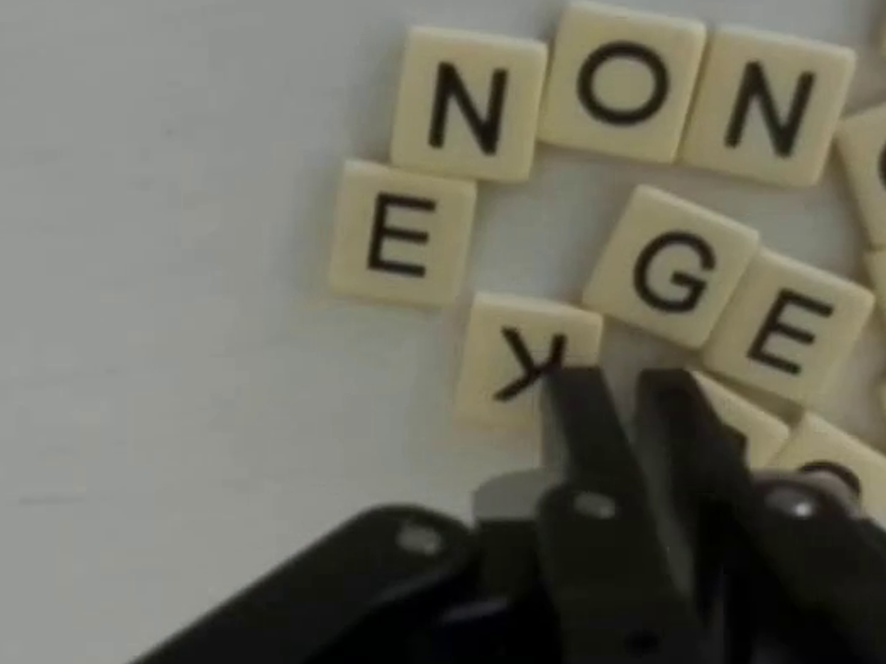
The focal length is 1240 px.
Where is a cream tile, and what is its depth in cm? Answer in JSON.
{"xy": [627, 49], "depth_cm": 16.0}
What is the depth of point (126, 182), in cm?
17.3
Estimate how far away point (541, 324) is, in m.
0.177
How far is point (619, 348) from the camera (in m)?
0.179
